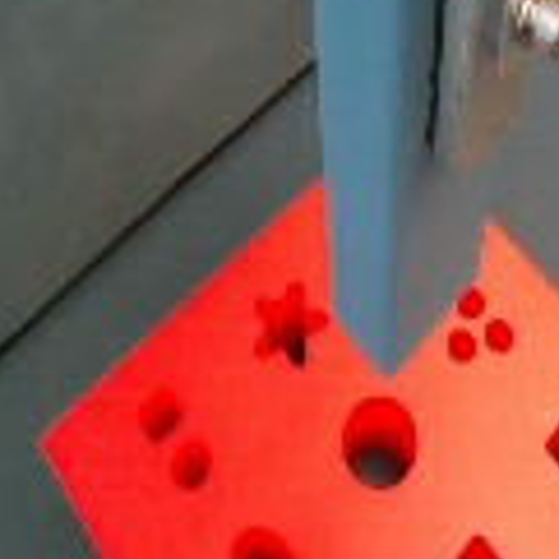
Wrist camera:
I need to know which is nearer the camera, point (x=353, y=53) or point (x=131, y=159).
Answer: point (x=353, y=53)
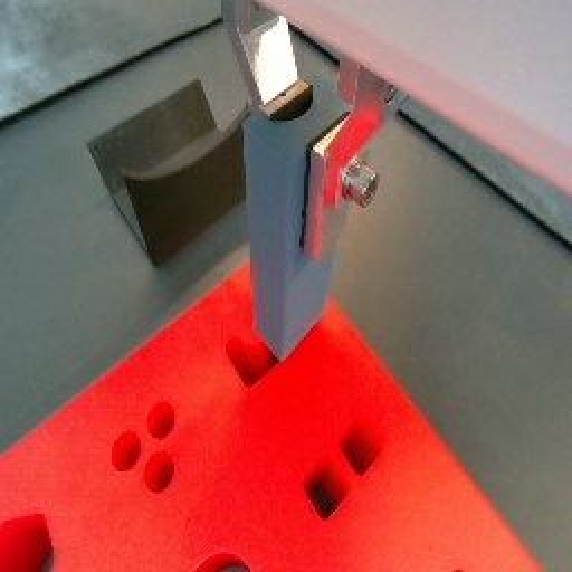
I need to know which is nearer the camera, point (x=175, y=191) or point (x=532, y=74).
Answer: point (x=532, y=74)
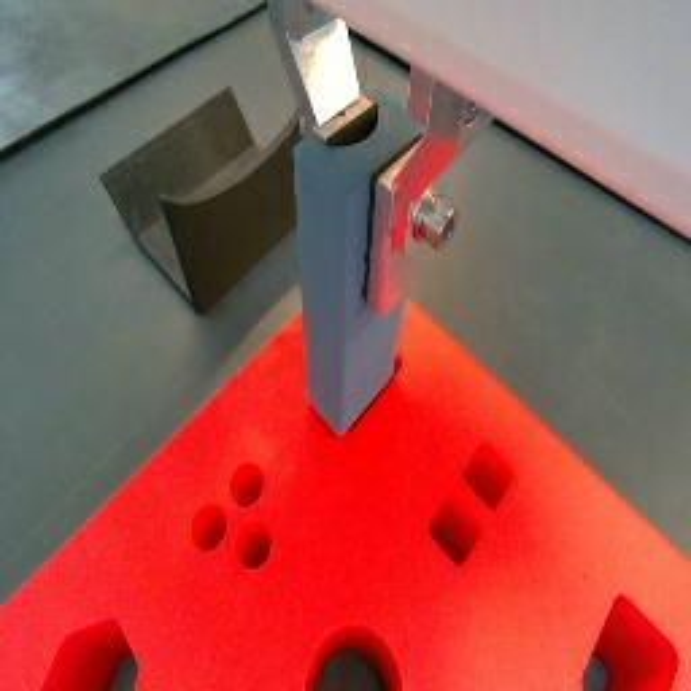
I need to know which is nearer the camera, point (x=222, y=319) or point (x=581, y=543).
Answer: point (x=581, y=543)
